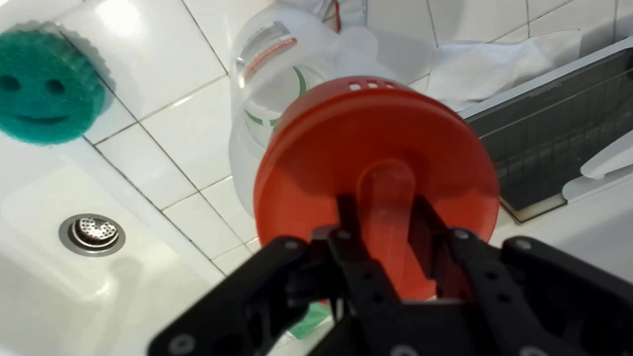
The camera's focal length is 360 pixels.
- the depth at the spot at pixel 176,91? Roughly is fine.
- 39 centimeters
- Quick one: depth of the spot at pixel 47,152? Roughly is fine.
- 59 centimeters
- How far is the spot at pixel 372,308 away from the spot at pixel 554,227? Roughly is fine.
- 30 centimeters
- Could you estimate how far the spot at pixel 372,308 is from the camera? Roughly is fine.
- 8 centimeters
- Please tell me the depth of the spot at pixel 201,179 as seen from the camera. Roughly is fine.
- 45 centimeters
